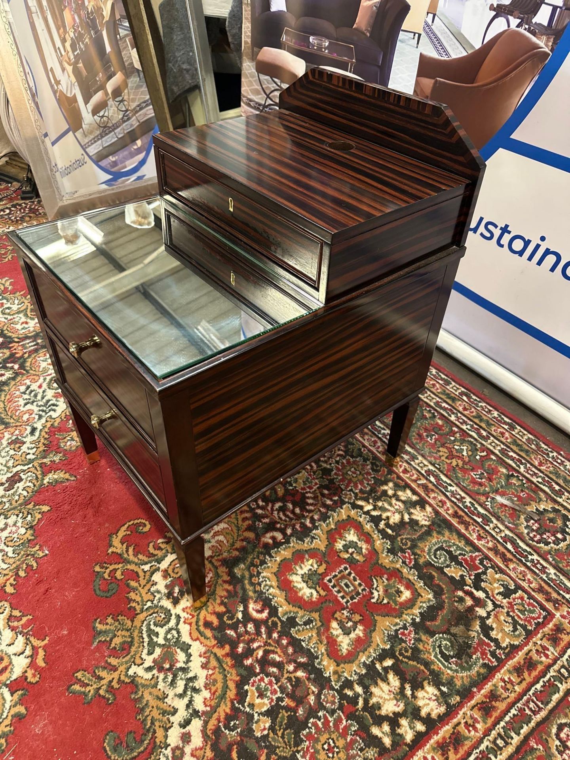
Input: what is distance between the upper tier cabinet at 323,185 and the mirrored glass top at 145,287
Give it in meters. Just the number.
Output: 0.318
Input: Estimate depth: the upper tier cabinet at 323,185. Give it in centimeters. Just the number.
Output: 109.6
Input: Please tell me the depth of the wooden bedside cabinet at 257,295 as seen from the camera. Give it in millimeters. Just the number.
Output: 1090
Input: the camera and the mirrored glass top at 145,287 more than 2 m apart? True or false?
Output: False.
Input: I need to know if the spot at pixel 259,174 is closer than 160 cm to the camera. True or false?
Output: True.
